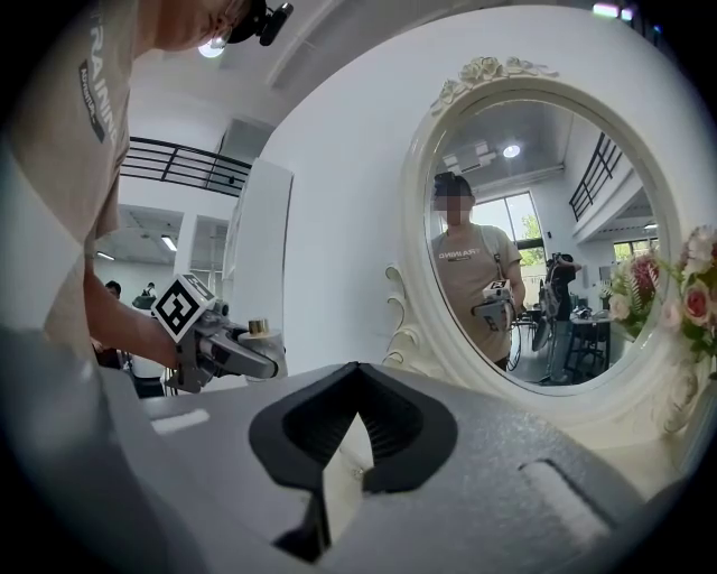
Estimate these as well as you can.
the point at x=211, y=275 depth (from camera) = 3715 mm.
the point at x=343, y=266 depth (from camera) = 522 mm.
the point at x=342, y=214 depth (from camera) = 541 mm.
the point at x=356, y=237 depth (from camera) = 486 mm.
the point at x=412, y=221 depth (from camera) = 298 mm.
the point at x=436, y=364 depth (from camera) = 265 mm.
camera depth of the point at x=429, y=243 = 298 mm.
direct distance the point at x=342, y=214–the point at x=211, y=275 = 5044 mm.
